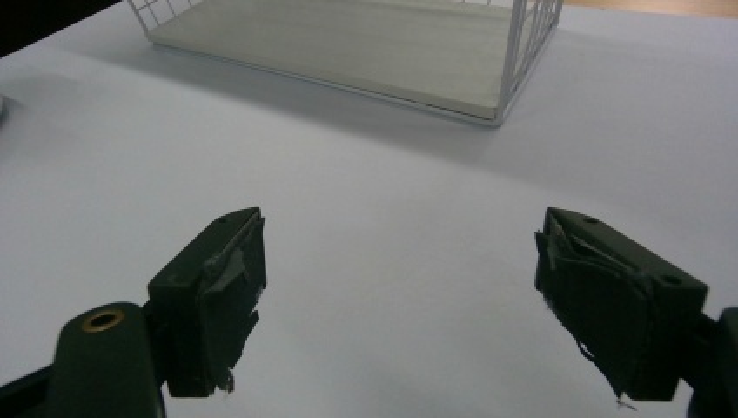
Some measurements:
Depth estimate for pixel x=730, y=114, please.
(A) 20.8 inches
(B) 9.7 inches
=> (B)
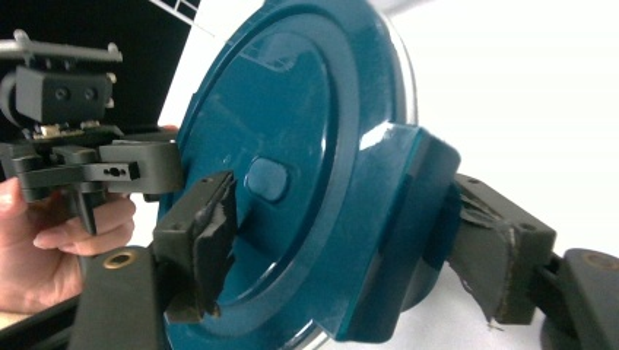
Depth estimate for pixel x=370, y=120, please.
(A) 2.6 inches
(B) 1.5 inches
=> (A)
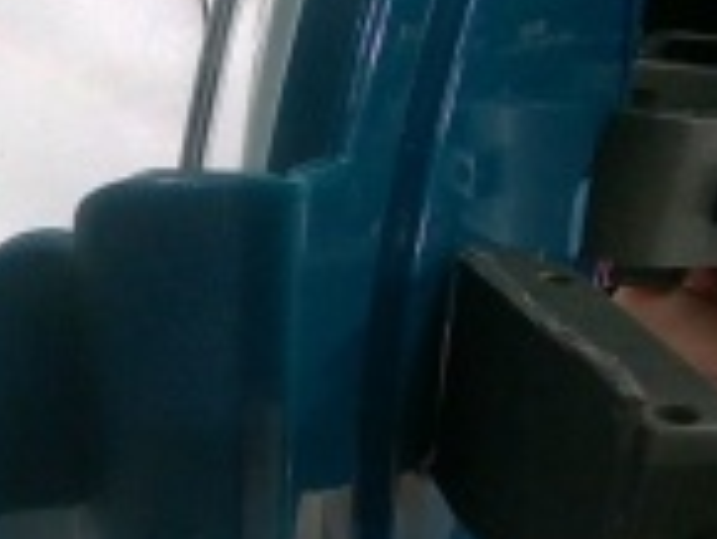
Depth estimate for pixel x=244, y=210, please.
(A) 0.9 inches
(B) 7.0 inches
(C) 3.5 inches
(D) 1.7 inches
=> (C)
